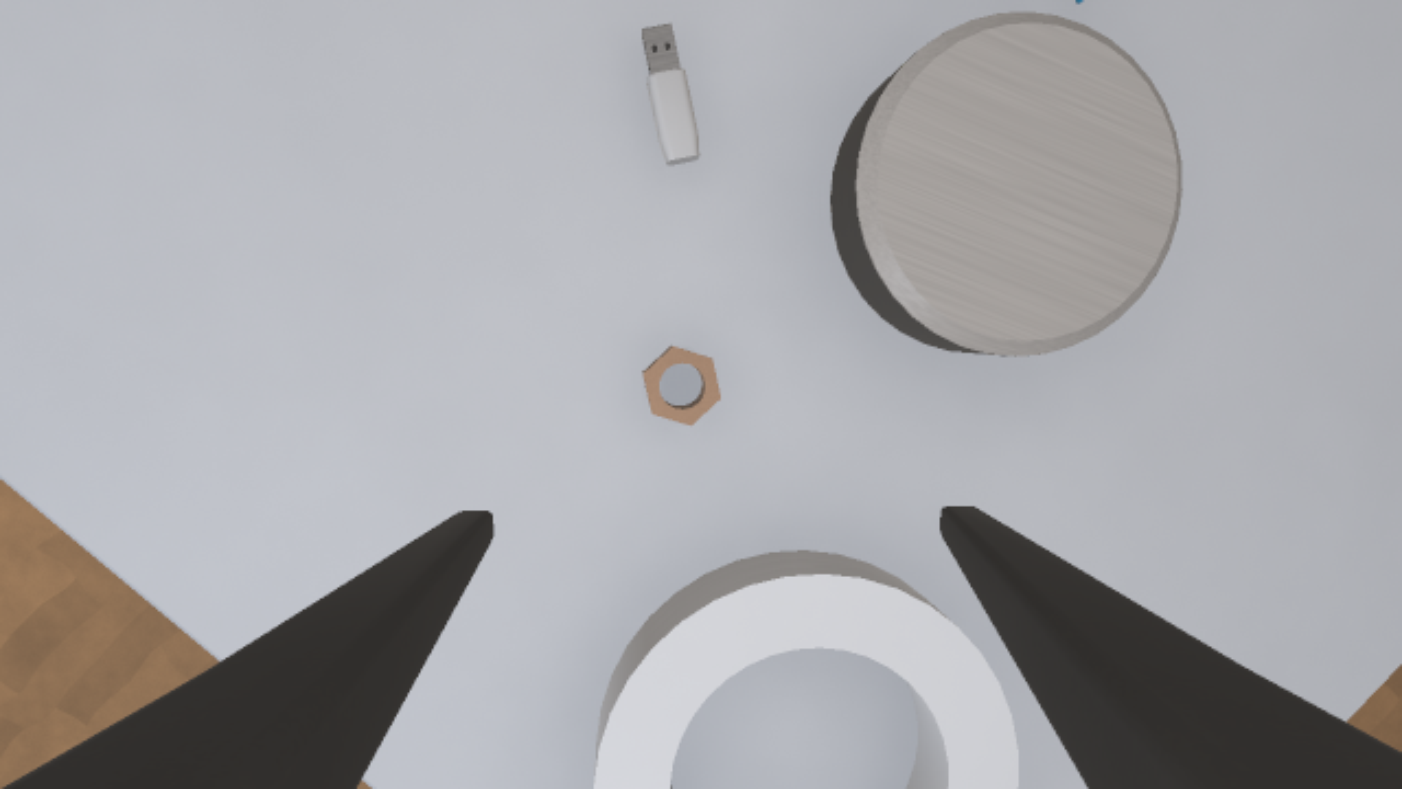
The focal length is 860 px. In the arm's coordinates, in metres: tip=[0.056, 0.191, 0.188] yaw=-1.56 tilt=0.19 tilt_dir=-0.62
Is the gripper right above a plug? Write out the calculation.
Plug: at (669, 97)
Going straight down, the gripper lands at: (681, 451)
Error right in the picture ≈ -0.002 m
Error up in the picture ≈ 0.095 m
Picture right, in the arm's axes = (cos(yaw), sin(yaw)) = (cos(-1.56), sin(-1.56)) = (0.011, -1.000)
Picture up, in the arm's axes = (-sin(yaw), cos(yaw)) = (1.000, 0.011)
Move = error right × picture right + error up × picture up = -0.002 × (0.011, -1.000) + 0.095 × (1.000, 0.011) = (0.095, 0.003) m
New position = tip + move = (0.056, 0.191) + (0.095, 0.003) = (0.151, 0.194) m
Length of the move = √(0.095² + 0.003²) = 0.095 m
Lined up (within 0.02 m)? 0.095 ≥ 0.02, so no
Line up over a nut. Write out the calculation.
Nut: at (704, 397)
Going straight down, the gripper lands at: (681, 451)
Error right in the picture ≈ 0.006 m
Error up in the picture ≈ 0.016 m
Picture right, in the arm's axes = (cos(yaw), sin(yaw)) = (cos(-1.56), sin(-1.56)) = (0.011, -1.000)
Picture up, in the arm's axes = (-sin(yaw), cos(yaw)) = (1.000, 0.011)
Move = error right × picture right + error up × picture up = 0.006 × (0.011, -1.000) + 0.016 × (1.000, 0.011) = (0.016, -0.006) m
New position = tip + move = (0.056, 0.191) + (0.016, -0.006) = (0.072, 0.185) m
Length of the move = √(0.016² + (-0.006)²) = 0.017 m
Lined up already (within 0.02 m)? 0.017 < 0.02, so yes
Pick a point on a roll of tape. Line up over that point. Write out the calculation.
Roll of tape: at (789, 616)
Going straight down, the gripper lands at: (681, 451)
Error right in the picture ≈ 0.026 m
Error up in the picture ≈ -0.041 m
Picture right, in the arm's axes = (cos(yaw), sin(yaw)) = (cos(-1.56), sin(-1.56)) = (0.011, -1.000)
Picture up, in the arm's axes = (-sin(yaw), cos(yaw)) = (1.000, 0.011)
Move = error right × picture right + error up × picture up = 0.026 × (0.011, -1.000) + (-0.041) × (1.000, 0.011) = (-0.041, -0.026) m
New position = tip + move = (0.056, 0.191) + (-0.041, -0.026) = (0.015, 0.165) m
Length of the move = √((-0.041)² + (-0.026)²) = 0.049 m
Lined up already (within 0.02 m)? 0.049 ≥ 0.02, so no
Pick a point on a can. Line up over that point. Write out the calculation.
Can: at (1008, 187)
Going straight down, the gripper lands at: (681, 451)
Error right in the picture ≈ 0.079 m
Error up in the picture ≈ 0.068 m
Picture right, in the arm's axes = (cos(yaw), sin(yaw)) = (cos(-1.56), sin(-1.56)) = (0.011, -1.000)
Picture up, in the arm's axes = (-sin(yaw), cos(yaw)) = (1.000, 0.011)
Move = error right × picture right + error up × picture up = 0.079 × (0.011, -1.000) + 0.068 × (1.000, 0.011) = (0.069, -0.078) m
New position = tip + move = (0.056, 0.191) + (0.069, -0.078) = (0.125, 0.113) m
Length of the move = √(0.069² + (-0.078)²) = 0.104 m
Lined up already (within 0.02 m)? 0.104 ≥ 0.02, so no
